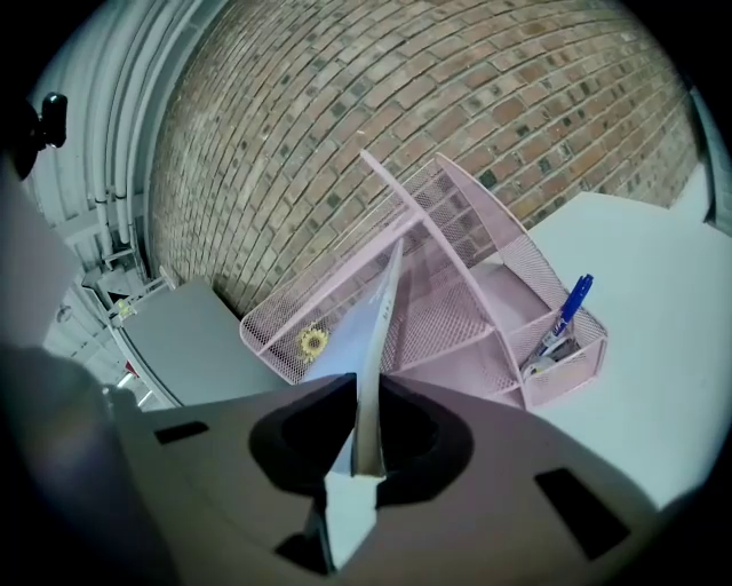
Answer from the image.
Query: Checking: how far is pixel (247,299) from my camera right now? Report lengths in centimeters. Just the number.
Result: 79.1
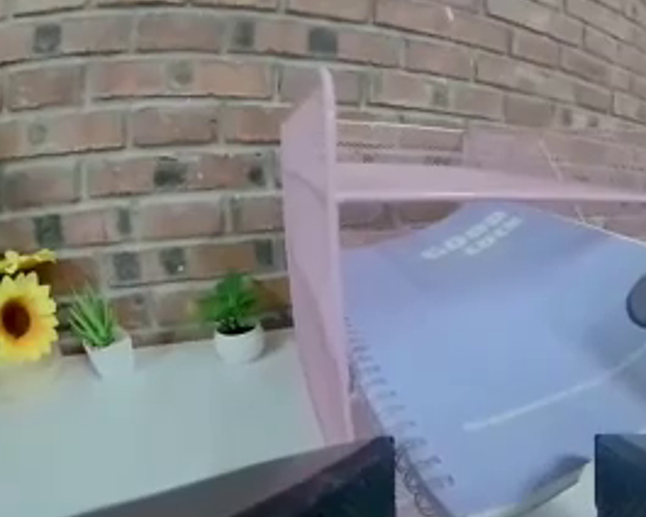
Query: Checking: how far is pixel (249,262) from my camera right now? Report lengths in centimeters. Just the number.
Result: 54.6
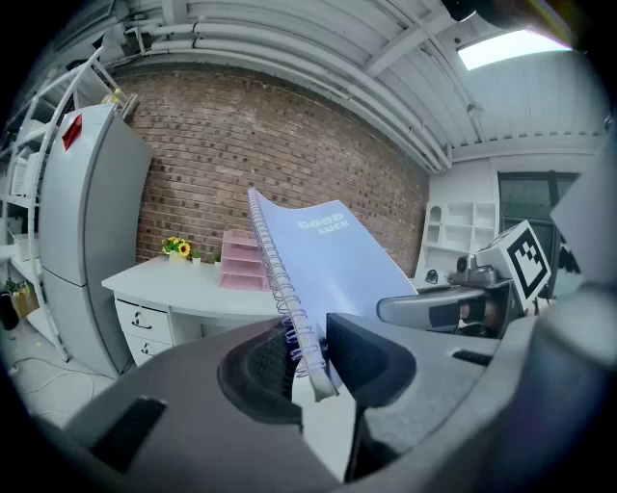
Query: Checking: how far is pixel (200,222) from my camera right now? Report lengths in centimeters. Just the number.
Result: 88.6
